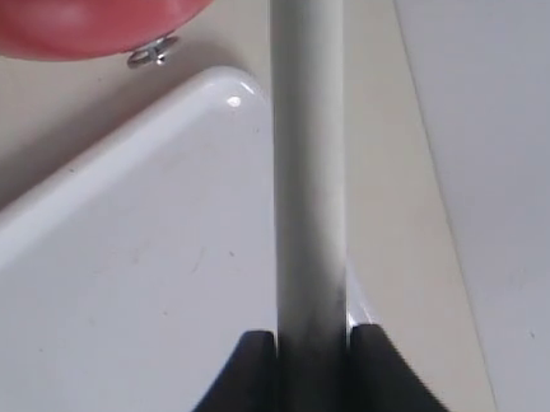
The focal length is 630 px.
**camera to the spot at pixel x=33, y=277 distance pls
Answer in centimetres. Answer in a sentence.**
From where the picture was taken, the spot at pixel x=33, y=277 is about 24.3 centimetres away.

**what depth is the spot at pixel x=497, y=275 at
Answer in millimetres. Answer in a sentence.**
The range from the camera to the spot at pixel x=497, y=275 is 448 millimetres.

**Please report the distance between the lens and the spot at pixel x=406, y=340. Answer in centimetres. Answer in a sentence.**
The spot at pixel x=406, y=340 sits 41.6 centimetres from the camera.

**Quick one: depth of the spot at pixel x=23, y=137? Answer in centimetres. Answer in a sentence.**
In camera coordinates, the spot at pixel x=23, y=137 has a depth of 24.5 centimetres.

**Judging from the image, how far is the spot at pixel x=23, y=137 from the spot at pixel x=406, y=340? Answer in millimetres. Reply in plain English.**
Straight-line distance, the spot at pixel x=23, y=137 to the spot at pixel x=406, y=340: 276 millimetres.

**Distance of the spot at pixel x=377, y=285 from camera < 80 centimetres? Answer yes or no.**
Yes.

